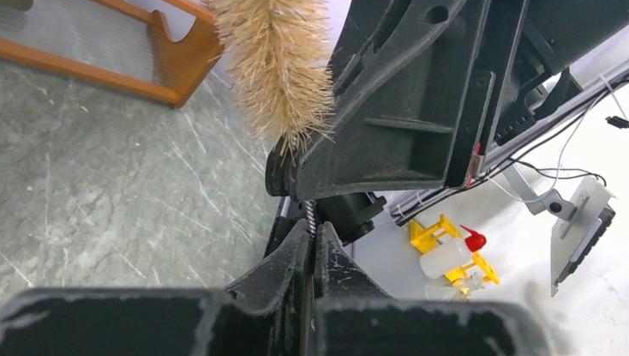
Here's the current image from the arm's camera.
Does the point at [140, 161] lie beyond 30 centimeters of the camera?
Yes.
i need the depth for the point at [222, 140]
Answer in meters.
0.587 meters.
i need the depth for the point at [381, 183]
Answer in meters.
0.131 meters.
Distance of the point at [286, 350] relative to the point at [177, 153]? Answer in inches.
18.9 inches.
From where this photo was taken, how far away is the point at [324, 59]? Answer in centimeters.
9.6 centimeters.
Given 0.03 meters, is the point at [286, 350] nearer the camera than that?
No.
